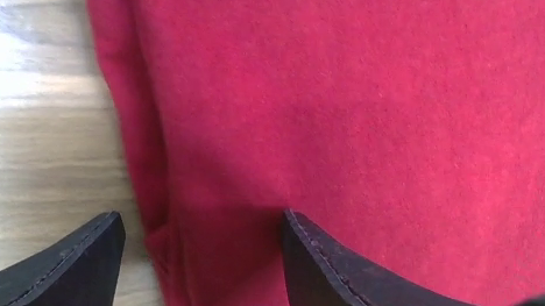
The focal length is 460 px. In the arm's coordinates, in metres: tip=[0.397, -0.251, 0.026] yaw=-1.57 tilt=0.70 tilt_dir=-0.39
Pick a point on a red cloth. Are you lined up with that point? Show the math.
Red cloth: at (359, 56)
Spot straight below the gripper: (200, 220)
Offset right in the image: about 0.047 m
Offset up in the image: about 0.052 m
Image right, in the arm's axes = (cos(yaw), sin(yaw)) = (cos(-1.57), sin(-1.57)) = (0.001, -1.000)
Image up, in the arm's axes = (-sin(yaw), cos(yaw)) = (1.000, 0.001)
Move = offset right * image right + offset up * image up = 0.047 * (0.001, -1.000) + 0.052 * (1.000, 0.001) = (0.052, -0.047) m
Target = tip + move = (0.397, -0.251) + (0.052, -0.047) = (0.449, -0.298) m
Distance to move = sqrt(0.052^2 + (-0.047)^2) = 0.070 m
Lined up (within 0.02 m)? 0.070 >= 0.02, so no
